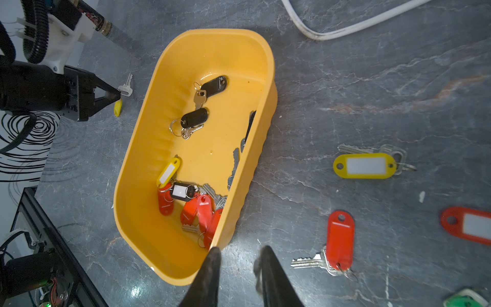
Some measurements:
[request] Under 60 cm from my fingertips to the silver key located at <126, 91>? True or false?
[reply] True
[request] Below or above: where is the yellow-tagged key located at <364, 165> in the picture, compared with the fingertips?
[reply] Above
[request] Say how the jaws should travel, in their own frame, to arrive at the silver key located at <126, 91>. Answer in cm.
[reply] Left 24.1 cm, then up 3.5 cm, then forward 30.9 cm
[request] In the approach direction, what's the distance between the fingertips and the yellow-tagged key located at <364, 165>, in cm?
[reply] About 7.8 cm
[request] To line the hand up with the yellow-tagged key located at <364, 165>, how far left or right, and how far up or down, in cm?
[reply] Right 11.5 cm, then up 0.5 cm
